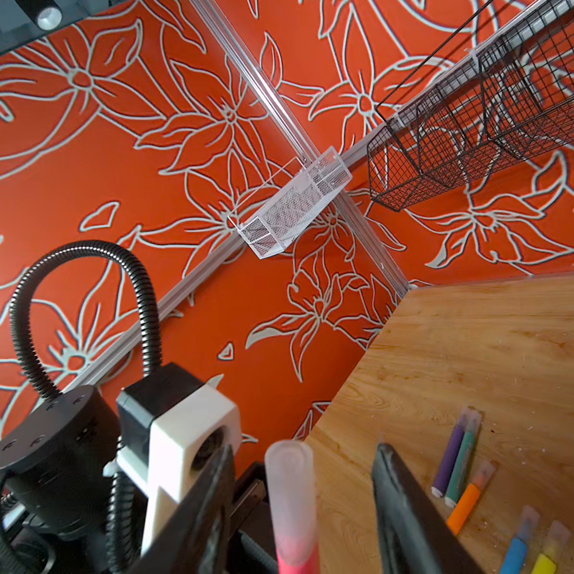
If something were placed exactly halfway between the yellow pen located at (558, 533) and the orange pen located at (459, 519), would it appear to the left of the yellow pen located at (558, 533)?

yes

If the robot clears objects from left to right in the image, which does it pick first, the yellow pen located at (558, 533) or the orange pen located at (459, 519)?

the orange pen

